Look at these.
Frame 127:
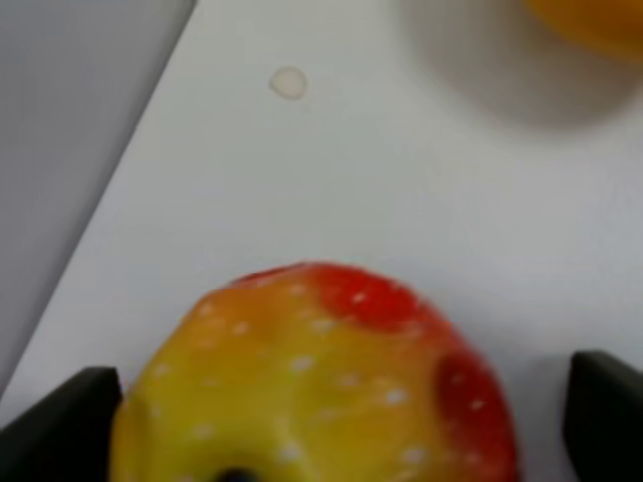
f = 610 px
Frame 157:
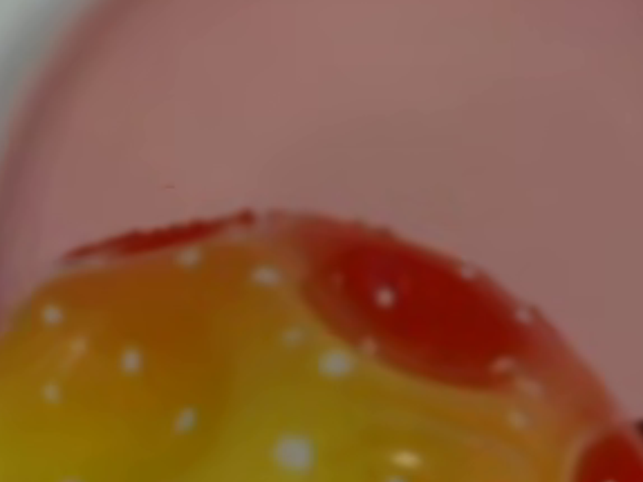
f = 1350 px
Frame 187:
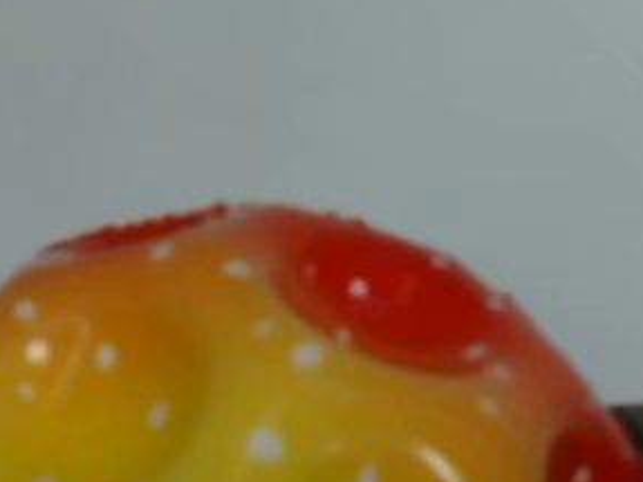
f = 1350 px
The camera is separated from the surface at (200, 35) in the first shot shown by 0.146 m.
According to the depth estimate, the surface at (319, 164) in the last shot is 0.263 m from the camera.
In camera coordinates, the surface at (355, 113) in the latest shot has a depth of 0.263 m.
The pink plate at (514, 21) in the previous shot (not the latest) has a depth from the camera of 0.287 m.
